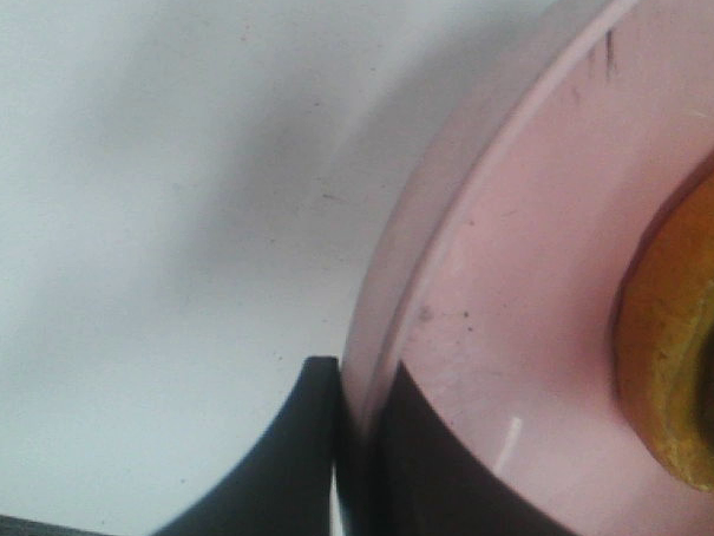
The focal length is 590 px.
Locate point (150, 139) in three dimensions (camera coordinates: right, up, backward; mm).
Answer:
(-61, 38, -173)

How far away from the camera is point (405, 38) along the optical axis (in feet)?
0.65

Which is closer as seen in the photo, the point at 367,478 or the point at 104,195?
the point at 367,478

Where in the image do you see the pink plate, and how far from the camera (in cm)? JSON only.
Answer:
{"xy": [502, 316], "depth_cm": 11.6}

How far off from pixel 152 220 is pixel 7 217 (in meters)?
0.04

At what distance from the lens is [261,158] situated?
18.9 cm

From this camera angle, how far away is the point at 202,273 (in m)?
0.19

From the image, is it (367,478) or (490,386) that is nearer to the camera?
(367,478)

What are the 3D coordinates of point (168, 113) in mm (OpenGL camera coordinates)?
(-56, 46, -173)

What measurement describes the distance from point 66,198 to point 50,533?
4.30 inches

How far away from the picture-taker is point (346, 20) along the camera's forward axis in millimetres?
188

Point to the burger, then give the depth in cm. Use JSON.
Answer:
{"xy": [680, 352], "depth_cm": 12.3}

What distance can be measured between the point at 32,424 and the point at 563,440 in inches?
5.98

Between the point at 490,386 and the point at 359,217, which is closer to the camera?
the point at 490,386

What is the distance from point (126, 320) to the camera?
18.5cm

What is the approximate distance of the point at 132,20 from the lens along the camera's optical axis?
0.16m

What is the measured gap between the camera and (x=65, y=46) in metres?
0.16

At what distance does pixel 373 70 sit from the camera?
0.20 m
